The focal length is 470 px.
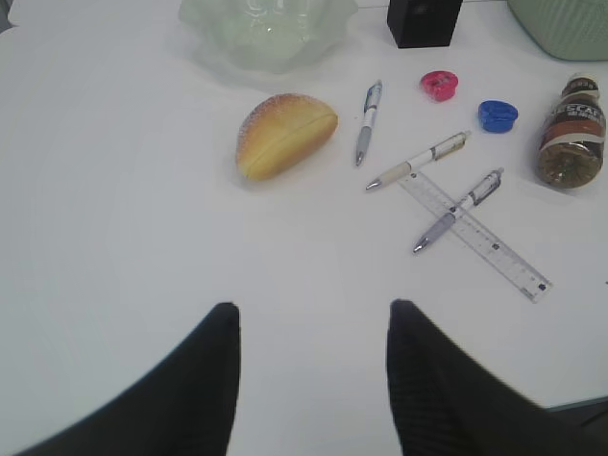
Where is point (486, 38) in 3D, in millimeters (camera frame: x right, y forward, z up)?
(249, 641, 258)

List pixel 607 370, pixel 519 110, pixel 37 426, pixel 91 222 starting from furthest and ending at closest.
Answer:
pixel 519 110, pixel 91 222, pixel 607 370, pixel 37 426

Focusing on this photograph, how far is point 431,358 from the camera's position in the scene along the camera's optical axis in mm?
90

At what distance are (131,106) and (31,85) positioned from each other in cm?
12.7

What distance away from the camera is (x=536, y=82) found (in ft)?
1.918

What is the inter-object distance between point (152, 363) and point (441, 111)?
1.330 feet

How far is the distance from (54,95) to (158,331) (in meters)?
0.334

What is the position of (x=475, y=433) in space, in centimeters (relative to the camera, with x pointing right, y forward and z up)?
(2.4, 6.7, -2.8)

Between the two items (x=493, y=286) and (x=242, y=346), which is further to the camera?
(x=493, y=286)

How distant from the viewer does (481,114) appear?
52.9cm

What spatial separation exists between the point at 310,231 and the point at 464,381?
353 mm

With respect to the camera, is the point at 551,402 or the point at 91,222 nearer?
the point at 551,402

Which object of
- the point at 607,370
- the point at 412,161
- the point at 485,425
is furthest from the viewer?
the point at 412,161

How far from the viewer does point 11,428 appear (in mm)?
328

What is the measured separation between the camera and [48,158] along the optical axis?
481 millimetres

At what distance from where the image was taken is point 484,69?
1.962 feet

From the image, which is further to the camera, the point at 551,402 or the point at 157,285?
the point at 157,285

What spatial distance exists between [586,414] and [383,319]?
0.512ft

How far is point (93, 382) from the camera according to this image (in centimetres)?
34.8

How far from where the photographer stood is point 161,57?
59.2cm

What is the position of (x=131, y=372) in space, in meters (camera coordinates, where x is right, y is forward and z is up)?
(-0.126, 0.352, -0.105)

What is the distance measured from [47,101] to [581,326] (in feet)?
1.898

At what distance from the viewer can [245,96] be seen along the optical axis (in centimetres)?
55.1
